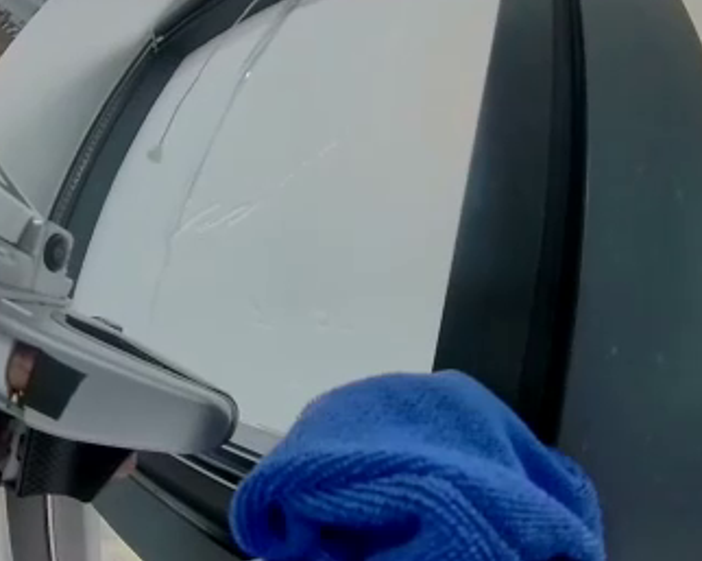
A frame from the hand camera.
What depth does the camera see the cloth at (426, 527) at?
[A] 2.5 cm
[B] 5.2 cm
Answer:
[B] 5.2 cm
For this image, determine the depth of pixel (319, 297).
[A] 26.8 cm
[B] 65.6 cm
[C] 41.9 cm
Answer:
[A] 26.8 cm
From the camera, how far is pixel (528, 553)?
[A] 4.9 cm
[B] 18.2 cm
[C] 9.4 cm
Answer:
[A] 4.9 cm
what is distance of pixel (362, 149) to the camera
[A] 16.4 cm
[B] 30.7 cm
[C] 8.7 cm
[D] 57.5 cm
Answer:
[B] 30.7 cm
